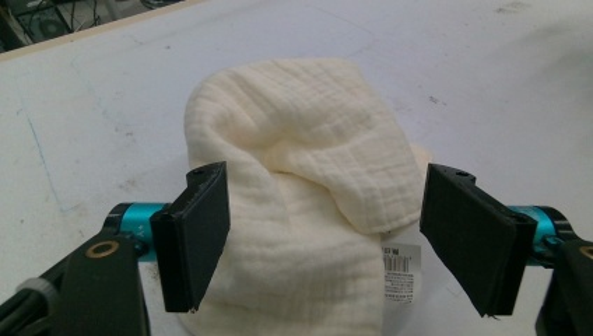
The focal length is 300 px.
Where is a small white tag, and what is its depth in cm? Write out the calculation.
Pixel: (402, 270)
Endpoints: (401, 244), (401, 301)
Size in pixels = 301 − 244 = 57 px
True size ≈ 2.8 cm
Distance = focal length × true size / size in pixels = 300 × 2.8 / 57 = 14.7 cm
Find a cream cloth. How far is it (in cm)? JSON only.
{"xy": [308, 203], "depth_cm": 14.5}
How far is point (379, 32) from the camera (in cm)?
35.0
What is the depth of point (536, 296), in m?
0.155
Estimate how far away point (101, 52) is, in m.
0.336
